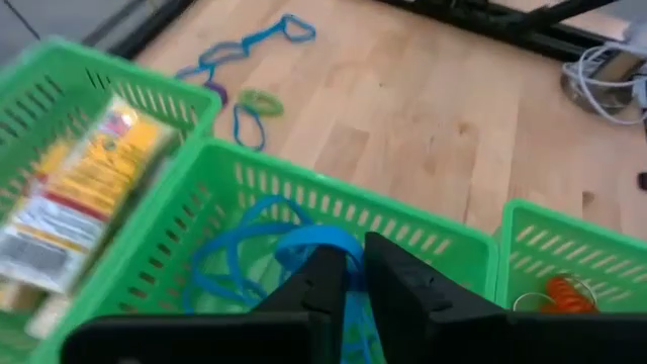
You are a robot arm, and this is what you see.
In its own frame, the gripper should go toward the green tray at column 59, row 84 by 17.1 cm to the left and 4.6 cm up.
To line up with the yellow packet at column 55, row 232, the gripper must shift left.
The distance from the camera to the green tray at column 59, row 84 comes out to 19.5 cm.
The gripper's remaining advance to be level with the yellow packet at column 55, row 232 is 2.1 cm.
